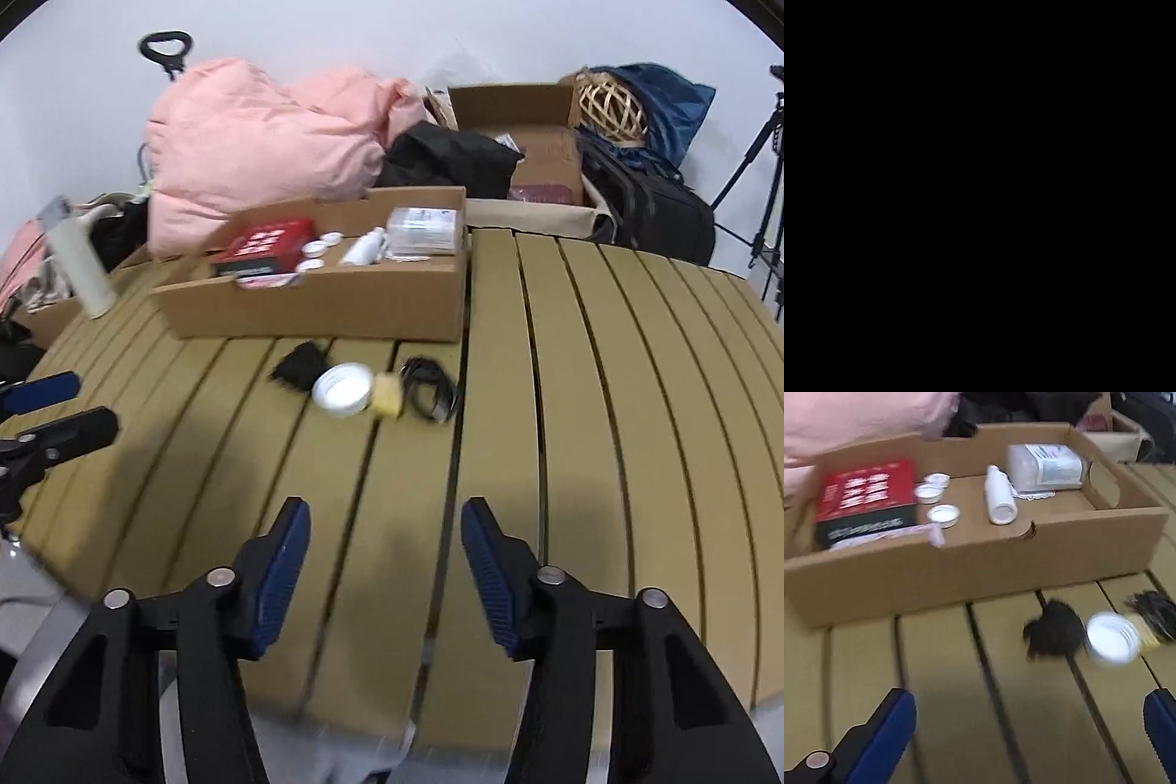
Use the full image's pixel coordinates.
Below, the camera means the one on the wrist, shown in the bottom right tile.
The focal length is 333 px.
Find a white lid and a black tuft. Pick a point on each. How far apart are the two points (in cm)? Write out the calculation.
White lid: pixel (1112, 636), depth ≈ 22.9 cm
Black tuft: pixel (1053, 631), depth ≈ 21.6 cm
Offset across the image ≈ 4.4 cm
Depth offset = 22.9 - 21.6 = 1.3 cm
Straight-line distance = √(offset across the image² + depth offset²) = √(4.4² + 1.3²) = 4.6 cm
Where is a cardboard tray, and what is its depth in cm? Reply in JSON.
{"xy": [978, 567], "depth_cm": 22.9}
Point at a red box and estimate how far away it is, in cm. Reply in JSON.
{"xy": [867, 496], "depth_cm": 28.7}
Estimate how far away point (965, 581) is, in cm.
23.6
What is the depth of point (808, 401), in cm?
25.6
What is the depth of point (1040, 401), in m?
0.40
